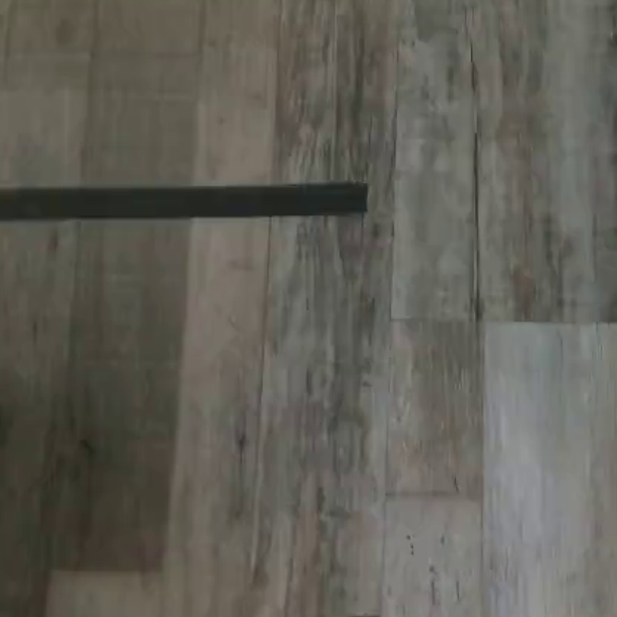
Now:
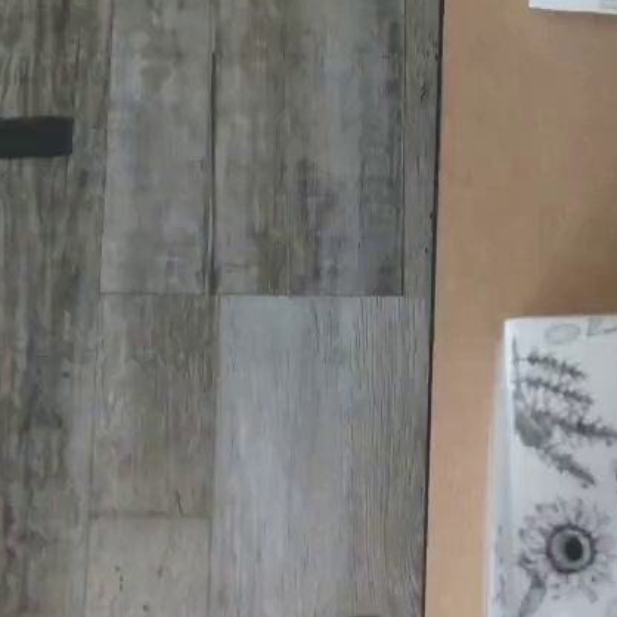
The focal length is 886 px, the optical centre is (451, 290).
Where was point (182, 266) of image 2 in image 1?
[454, 299]
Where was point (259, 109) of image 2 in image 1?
[511, 177]
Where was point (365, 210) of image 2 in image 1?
[597, 255]
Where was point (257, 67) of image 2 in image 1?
[510, 143]
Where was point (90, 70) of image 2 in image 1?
[380, 146]
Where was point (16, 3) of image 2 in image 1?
[320, 94]
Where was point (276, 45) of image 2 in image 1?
[524, 126]
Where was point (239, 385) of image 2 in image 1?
[501, 393]
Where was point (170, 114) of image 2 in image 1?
[442, 180]
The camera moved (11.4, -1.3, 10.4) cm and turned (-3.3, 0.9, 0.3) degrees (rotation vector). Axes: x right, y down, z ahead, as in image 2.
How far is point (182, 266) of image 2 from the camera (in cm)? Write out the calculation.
In image 1: (454, 299)
Lens distortion: small
Corrected for the turn = (454, 299) rotated by (3.3, -0.9, -0.3) degrees = (440, 248)
Disparity in x = 440 - 182 = 258 px
Pixels from centre = 440 - 451 = -11 px
Depth = (focal length * move right - pixels from centre * move ahead) / disparity = (886 * 11.4 - (-11) * 10.4) / 258 = (10100.4 - (-114.4)) / 258 = 10214.8 / 258 = 39.6 cm
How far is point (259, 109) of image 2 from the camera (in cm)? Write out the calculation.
In image 1: (511, 177)
Lens distortion: small
Corrected for the turn = (511, 177) rotated by (3.3, -0.9, -0.3) degrees = (497, 125)
Disparity in x = 497 - 259 = 238 px
Pixels from centre = 497 - 451 = 46 px
Depth = (focal length * move right - pixels from centre * move ahead) / disparity = (886 * 11.4 - 46 * 10.4) / 238 = (10100.4 - 478.4) / 238 = 9622 / 238 = 40.4 cm
